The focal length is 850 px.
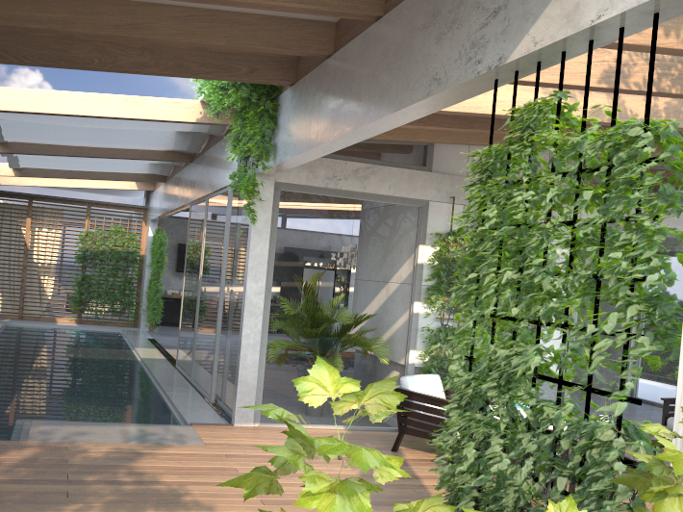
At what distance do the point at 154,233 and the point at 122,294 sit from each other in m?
2.09

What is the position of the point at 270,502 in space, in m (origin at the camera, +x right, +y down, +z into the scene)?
(-0.51, 1.79, 6.13)

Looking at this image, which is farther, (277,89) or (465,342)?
(277,89)

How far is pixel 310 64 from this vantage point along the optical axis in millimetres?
7439

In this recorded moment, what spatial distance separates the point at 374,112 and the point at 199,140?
7.73 m

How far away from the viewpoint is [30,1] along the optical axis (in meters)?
6.09

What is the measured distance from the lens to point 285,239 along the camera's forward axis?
930 cm

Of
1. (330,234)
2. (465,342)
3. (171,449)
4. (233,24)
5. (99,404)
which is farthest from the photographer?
(99,404)

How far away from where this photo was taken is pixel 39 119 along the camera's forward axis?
1078cm

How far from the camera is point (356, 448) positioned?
1.56m

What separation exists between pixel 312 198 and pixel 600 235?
629 cm

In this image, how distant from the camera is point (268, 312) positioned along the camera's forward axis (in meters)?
9.20

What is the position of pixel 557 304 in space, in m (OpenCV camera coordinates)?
(0.86, 0.19, 3.40)

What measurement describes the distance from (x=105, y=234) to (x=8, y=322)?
10.6 feet

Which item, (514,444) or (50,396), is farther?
(50,396)

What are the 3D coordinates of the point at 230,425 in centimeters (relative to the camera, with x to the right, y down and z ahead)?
(-119, 181, 906)

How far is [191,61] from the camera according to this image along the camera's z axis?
7610mm

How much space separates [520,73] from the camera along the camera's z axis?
4.09 meters

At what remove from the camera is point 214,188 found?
1181 cm

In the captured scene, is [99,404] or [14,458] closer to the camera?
[14,458]

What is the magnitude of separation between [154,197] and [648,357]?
60.3 ft

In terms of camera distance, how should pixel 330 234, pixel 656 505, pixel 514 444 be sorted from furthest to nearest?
pixel 330 234 → pixel 514 444 → pixel 656 505

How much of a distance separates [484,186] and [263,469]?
2.68 metres
